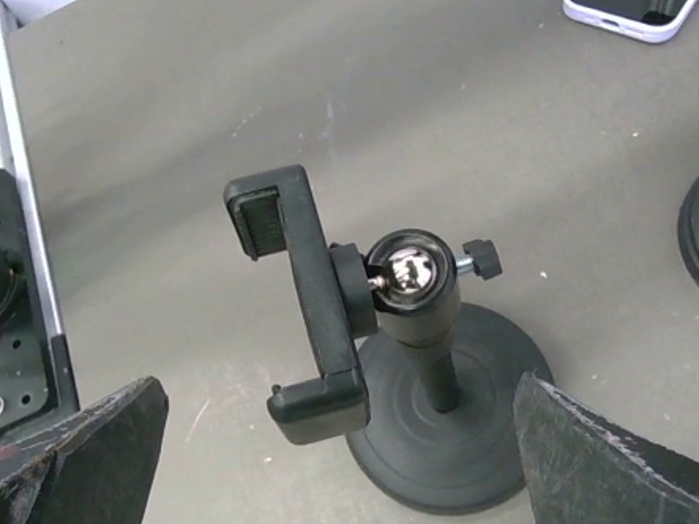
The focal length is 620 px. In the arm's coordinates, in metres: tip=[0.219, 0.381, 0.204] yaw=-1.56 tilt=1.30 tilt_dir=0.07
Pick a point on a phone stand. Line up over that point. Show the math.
Phone stand: at (442, 371)
Spot straight below the gripper: (343, 397)
Error right in the picture ≈ 0.020 m
Error up in the picture ≈ 0.039 m
Picture right, in the arm's axes = (cos(yaw), sin(yaw)) = (cos(-1.56), sin(-1.56)) = (0.011, -1.000)
Picture up, in the arm's axes = (-sin(yaw), cos(yaw)) = (1.000, 0.011)
Move = error right · picture right + error up · picture up = 0.020 · (0.011, -1.000) + 0.039 · (1.000, 0.011) = (0.039, -0.020) m
Target = tip + move = (0.219, 0.381) + (0.039, -0.020) = (0.258, 0.361) m
Distance to move = √(0.039² + (-0.020)²) = 0.044 m
Lined up before moving (within 0.02 m)? 0.044 ≥ 0.02, so no
